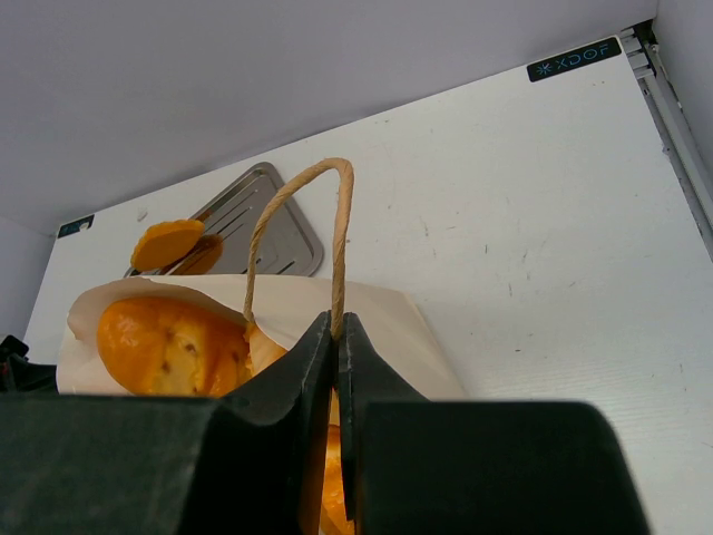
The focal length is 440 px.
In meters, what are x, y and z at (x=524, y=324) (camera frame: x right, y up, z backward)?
(0.180, -0.055, -0.468)

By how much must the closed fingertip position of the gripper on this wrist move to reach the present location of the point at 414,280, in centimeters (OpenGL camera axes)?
(7.9, 0.9, -39.5)

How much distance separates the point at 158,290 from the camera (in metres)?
0.31

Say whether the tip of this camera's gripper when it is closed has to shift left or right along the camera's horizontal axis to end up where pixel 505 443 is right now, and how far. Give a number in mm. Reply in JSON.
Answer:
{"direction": "right", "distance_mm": 18}

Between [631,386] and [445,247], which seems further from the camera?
[445,247]

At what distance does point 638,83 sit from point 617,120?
62mm

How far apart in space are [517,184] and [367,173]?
0.711ft

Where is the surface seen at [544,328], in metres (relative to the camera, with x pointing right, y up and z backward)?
(0.197, -0.057, -0.458)

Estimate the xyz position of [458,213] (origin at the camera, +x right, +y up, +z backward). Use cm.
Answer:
(12.9, 7.7, -55.6)

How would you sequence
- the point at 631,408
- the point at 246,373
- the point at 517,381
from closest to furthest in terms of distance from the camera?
the point at 246,373
the point at 631,408
the point at 517,381

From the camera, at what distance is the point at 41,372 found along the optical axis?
1.913 ft

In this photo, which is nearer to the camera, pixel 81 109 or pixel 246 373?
pixel 246 373

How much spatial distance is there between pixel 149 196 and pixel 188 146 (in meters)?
0.17

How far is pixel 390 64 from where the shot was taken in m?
0.61

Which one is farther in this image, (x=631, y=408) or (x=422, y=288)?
(x=422, y=288)

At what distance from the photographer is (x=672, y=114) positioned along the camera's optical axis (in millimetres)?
499

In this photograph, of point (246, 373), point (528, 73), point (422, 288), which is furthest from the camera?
point (528, 73)

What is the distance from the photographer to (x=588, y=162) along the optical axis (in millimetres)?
509

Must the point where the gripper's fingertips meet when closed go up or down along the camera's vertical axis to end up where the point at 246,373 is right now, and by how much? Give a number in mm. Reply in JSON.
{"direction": "down", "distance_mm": 60}

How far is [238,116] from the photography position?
694mm

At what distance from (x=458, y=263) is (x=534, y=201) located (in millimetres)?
116

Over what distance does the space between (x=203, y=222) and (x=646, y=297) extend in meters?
0.65

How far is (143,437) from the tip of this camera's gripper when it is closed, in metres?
0.12

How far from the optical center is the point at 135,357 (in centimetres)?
31.2

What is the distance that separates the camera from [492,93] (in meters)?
0.61

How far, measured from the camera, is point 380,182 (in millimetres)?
628

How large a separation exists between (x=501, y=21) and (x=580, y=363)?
0.43 m
